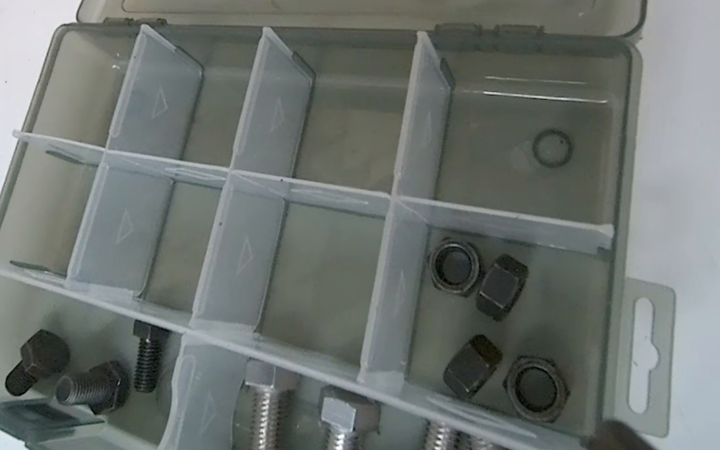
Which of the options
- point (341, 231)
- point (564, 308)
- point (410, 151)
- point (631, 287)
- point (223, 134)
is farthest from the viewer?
point (223, 134)

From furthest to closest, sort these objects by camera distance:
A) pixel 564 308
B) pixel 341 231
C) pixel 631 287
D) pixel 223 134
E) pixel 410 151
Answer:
pixel 223 134, pixel 341 231, pixel 564 308, pixel 410 151, pixel 631 287

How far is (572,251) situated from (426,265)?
2.29 inches

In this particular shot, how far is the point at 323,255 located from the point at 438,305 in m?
0.057

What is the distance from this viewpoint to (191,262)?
312 mm

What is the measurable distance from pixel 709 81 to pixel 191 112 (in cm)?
24.5

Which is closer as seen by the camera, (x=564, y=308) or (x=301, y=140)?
(x=564, y=308)

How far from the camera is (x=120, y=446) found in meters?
0.300

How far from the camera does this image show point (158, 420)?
0.991 feet

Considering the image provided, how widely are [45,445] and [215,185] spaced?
0.134m

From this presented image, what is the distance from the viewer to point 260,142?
0.266 meters

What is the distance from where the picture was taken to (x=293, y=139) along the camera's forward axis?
295mm

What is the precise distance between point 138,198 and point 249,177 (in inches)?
3.31

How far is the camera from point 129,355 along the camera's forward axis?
0.315 meters

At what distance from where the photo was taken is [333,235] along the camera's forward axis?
289 millimetres

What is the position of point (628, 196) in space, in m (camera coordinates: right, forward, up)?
(0.086, 0.209, 0.011)

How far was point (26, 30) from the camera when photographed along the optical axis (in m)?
0.393

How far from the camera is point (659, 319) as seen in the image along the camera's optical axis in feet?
0.682

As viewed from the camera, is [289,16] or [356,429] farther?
[289,16]

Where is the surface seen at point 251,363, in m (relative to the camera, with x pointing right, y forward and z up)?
(-0.048, 0.267, -0.054)

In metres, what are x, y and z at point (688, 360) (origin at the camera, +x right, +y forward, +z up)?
(0.114, 0.240, -0.042)

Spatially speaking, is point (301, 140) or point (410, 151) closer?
point (410, 151)

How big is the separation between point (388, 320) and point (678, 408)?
10.3 centimetres
